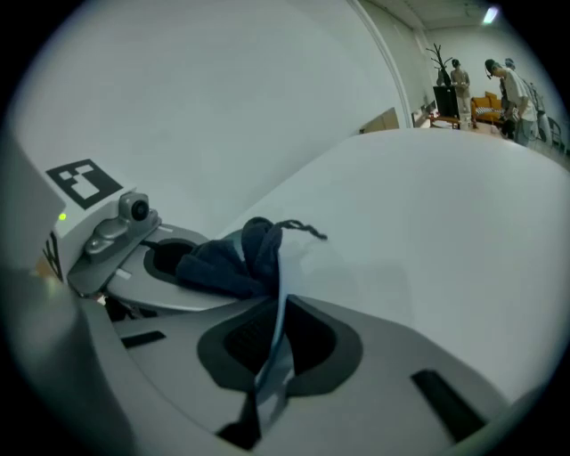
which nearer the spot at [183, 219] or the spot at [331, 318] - the spot at [331, 318]
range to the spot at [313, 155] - 0.53 meters
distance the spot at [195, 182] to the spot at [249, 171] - 0.19 meters
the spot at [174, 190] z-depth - 0.35 meters
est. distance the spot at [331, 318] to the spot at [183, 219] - 0.52 meters
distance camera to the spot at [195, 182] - 0.38 meters
